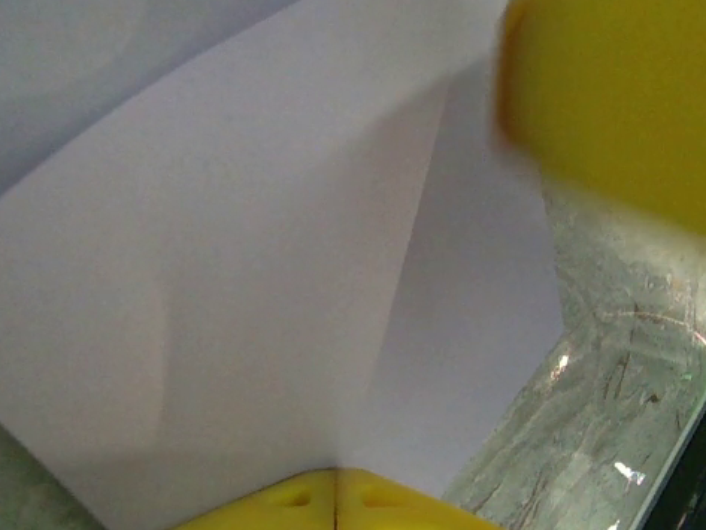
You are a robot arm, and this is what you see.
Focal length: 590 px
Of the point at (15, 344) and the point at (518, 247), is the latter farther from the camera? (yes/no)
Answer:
yes
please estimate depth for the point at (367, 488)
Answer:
8.1cm
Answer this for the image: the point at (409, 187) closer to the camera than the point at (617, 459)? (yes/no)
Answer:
yes
